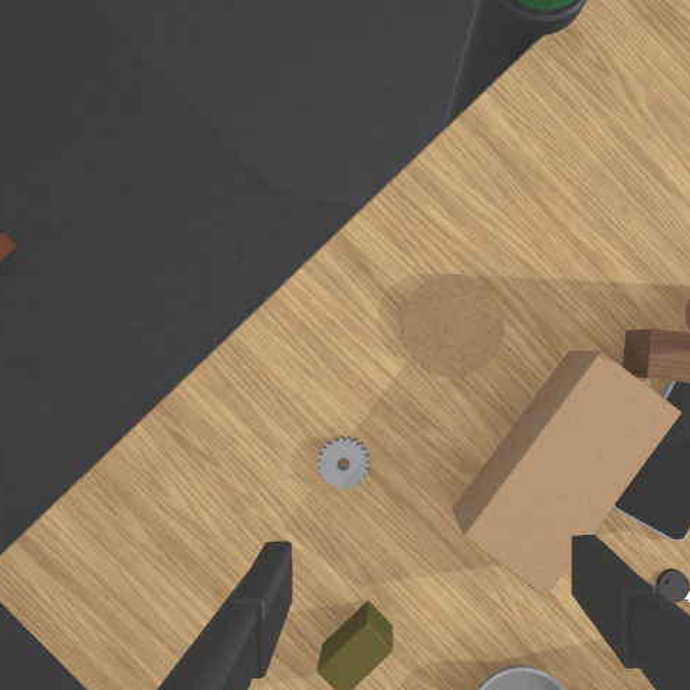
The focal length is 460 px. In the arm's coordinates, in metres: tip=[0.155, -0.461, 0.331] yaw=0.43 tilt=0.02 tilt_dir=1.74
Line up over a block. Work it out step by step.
Block: pixel (355, 649)
Where the gripper would land: (398, 410)
Error right in the image ≈ -0.037 m
Error up in the image ≈ -0.176 m
Image right, in the arm's axes = (cos(yaw), sin(yaw)) = (cos(0.43), sin(0.43)) = (0.909, 0.417)
Image up, in the arm's axes = (-sin(yaw), cos(yaw)) = (-0.417, 0.909)
Move = error right * image right + error up * image up = -0.037 * (0.909, 0.417) + (-0.176) * (-0.417, 0.909) = (0.040, -0.175) m
New position = tip + move = (0.155, -0.461) + (0.040, -0.175) = (0.195, -0.636) m
Distance to move = sqrt(0.040^2 + (-0.175)^2) = 0.180 m
Lined up to begin with (within 0.02 m)? 0.180 >= 0.02, so no
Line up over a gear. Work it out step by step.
Gear: pixel (338, 472)
Where the gripper would land: (398, 410)
Error right in the image ≈ -0.049 m
Error up in the image ≈ -0.048 m
Image right, in the arm's axes = (cos(yaw), sin(yaw)) = (cos(0.43), sin(0.43)) = (0.909, 0.417)
Image up, in the arm's axes = (-sin(yaw), cos(yaw)) = (-0.417, 0.909)
Move = error right * image right + error up * image up = -0.049 * (0.909, 0.417) + (-0.048) * (-0.417, 0.909) = (-0.025, -0.064) m
New position = tip + move = (0.155, -0.461) + (-0.025, -0.064) = (0.130, -0.525) m
Distance to move = sqrt((-0.025)^2 + (-0.064)^2) = 0.069 m
Lined up to begin with (within 0.02 m)? 0.069 >= 0.02, so no
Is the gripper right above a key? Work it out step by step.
Key: pixel (679, 588)
Where the gripper would land: (398, 410)
Error right in the image ≈ 0.233 m
Error up in the image ≈ -0.153 m
Image right, in the arm's axes = (cos(yaw), sin(yaw)) = (cos(0.43), sin(0.43)) = (0.909, 0.417)
Image up, in the arm's axes = (-sin(yaw), cos(yaw)) = (-0.417, 0.909)
Move = error right * image right + error up * image up = 0.233 * (0.909, 0.417) + (-0.153) * (-0.417, 0.909) = (0.276, -0.042) m
New position = tip + move = (0.155, -0.461) + (0.276, -0.042) = (0.431, -0.503) m
Distance to move = sqrt(0.276^2 + (-0.042)^2) = 0.279 m
Lined up (within 0.02 m)? 0.279 >= 0.02, so no
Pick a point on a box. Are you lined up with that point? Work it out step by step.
Box: pixel (562, 466)
Where the gripper would land: (398, 410)
Error right in the image ≈ 0.116 m
Error up in the image ≈ -0.035 m
Image right, in the arm's axes = (cos(yaw), sin(yaw)) = (cos(0.43), sin(0.43)) = (0.909, 0.417)
Image up, in the arm's axes = (-sin(yaw), cos(yaw)) = (-0.417, 0.909)
Move = error right * image right + error up * image up = 0.116 * (0.909, 0.417) + (-0.035) * (-0.417, 0.909) = (0.120, 0.017) m
New position = tip + move = (0.155, -0.461) + (0.120, 0.017) = (0.275, -0.444) m
Distance to move = sqrt(0.120^2 + 0.017^2) = 0.121 m
Lined up (within 0.02 m)? 0.121 >= 0.02, so no
